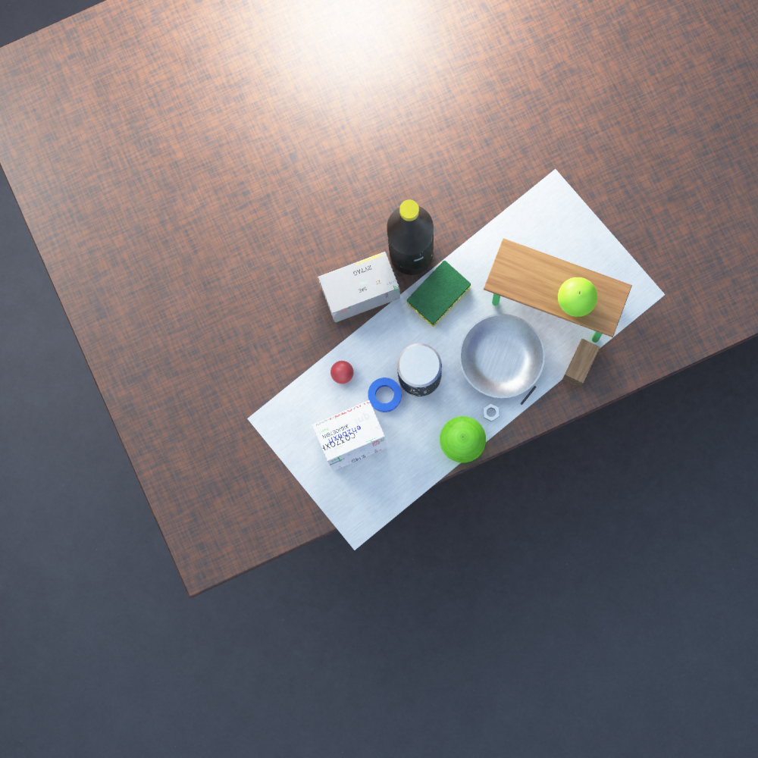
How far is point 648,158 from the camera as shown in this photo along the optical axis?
2.880 metres

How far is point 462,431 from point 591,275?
335 mm

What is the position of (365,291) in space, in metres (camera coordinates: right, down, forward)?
(-0.022, -0.147, 2.772)

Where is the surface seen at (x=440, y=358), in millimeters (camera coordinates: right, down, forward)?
(102, -33, 2729)

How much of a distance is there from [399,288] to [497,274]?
168 millimetres

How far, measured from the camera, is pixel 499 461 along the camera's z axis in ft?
12.296

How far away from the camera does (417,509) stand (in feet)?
12.258

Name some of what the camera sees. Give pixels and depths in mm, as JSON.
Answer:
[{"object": "sponge", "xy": [438, 293], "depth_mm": 2828}, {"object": "box", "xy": [350, 436], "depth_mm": 2658}]

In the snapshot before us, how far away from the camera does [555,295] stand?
8.960 ft

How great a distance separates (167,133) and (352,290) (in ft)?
1.505

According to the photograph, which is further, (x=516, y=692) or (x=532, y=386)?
(x=516, y=692)

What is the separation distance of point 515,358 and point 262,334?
43.8cm

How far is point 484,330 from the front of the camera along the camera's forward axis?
2.828 m

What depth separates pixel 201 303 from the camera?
9.397ft

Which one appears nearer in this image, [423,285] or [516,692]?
[423,285]

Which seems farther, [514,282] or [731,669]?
[731,669]

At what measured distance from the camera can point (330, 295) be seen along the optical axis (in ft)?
9.096

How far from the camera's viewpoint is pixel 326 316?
2854 millimetres
